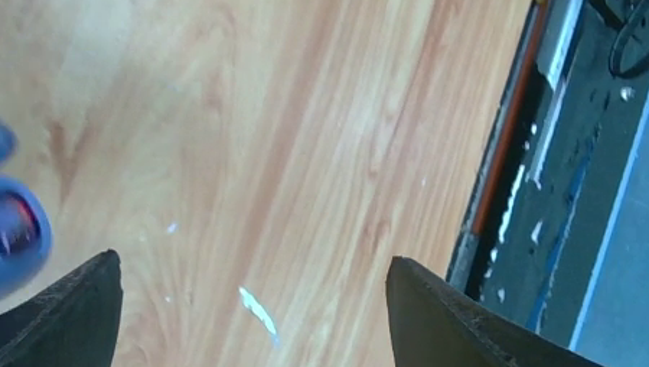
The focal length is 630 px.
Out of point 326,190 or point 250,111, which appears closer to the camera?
point 250,111

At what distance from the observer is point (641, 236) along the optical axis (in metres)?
0.471

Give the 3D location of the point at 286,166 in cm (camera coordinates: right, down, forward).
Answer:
(-1.5, -0.6, 23.3)

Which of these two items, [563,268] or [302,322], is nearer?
[302,322]

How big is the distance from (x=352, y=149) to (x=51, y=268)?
0.414 feet

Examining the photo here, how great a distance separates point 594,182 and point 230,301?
0.887 ft

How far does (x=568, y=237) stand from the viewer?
1.294 ft

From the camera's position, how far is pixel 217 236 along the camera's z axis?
8.53 inches

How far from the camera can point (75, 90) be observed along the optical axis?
0.567 feet

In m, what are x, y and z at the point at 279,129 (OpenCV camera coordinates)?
(-0.017, -0.020, 0.227)

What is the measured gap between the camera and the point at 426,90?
0.279m

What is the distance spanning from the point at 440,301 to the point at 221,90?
120mm

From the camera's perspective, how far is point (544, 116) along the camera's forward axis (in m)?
0.354

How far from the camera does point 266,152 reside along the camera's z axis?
0.225 metres

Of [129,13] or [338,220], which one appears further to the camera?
[338,220]

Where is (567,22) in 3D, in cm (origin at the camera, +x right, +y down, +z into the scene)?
(12.9, -8.7, 35.2)

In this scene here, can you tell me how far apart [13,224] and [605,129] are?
0.353 m

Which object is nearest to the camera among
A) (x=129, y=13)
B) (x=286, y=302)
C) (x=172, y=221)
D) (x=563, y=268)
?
(x=129, y=13)

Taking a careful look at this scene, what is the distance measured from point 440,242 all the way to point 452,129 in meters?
0.054

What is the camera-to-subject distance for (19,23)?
15.9 centimetres

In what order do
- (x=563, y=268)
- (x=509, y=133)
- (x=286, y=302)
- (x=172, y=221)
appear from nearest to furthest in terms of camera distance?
1. (x=172, y=221)
2. (x=286, y=302)
3. (x=509, y=133)
4. (x=563, y=268)

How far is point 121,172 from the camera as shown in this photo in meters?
0.187

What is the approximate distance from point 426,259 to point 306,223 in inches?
3.27
